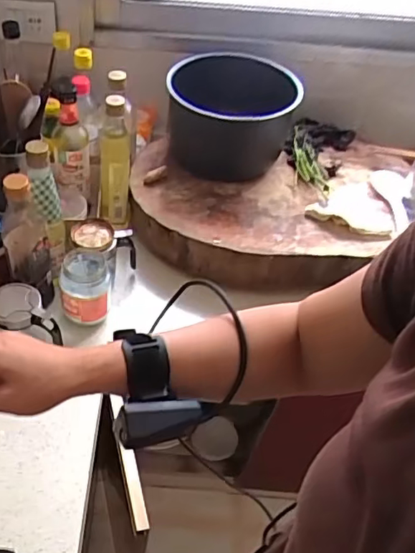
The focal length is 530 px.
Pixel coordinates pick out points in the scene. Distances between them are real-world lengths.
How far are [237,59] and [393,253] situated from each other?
2.727 feet

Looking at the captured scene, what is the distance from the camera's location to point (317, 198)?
0.998 metres

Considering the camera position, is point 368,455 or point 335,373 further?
point 335,373

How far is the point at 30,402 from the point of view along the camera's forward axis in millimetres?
388

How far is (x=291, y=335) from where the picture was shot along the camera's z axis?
45.9 centimetres

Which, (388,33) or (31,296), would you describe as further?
(388,33)

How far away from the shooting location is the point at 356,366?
0.409 meters

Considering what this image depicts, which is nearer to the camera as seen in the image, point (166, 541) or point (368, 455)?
point (368, 455)

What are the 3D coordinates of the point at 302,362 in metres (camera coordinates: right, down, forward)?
(0.077, 0.075, 0.457)

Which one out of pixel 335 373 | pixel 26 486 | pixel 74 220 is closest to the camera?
pixel 335 373

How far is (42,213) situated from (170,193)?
26.0 centimetres

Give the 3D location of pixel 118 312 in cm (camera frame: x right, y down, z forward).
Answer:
(-16.9, 7.0, 97.8)

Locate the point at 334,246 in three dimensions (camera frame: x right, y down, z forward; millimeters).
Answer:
(202, -43, 922)

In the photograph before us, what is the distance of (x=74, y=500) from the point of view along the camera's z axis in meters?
0.656

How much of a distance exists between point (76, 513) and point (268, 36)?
91.8 centimetres

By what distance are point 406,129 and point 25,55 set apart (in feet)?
2.580

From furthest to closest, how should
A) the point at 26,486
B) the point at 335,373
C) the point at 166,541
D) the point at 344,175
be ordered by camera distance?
1. the point at 166,541
2. the point at 344,175
3. the point at 26,486
4. the point at 335,373

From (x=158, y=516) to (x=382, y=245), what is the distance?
87.8 cm

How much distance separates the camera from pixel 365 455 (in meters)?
0.267

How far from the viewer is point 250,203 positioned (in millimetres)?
982

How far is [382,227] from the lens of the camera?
0.966 meters

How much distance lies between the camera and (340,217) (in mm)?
957

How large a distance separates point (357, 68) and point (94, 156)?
53.4cm
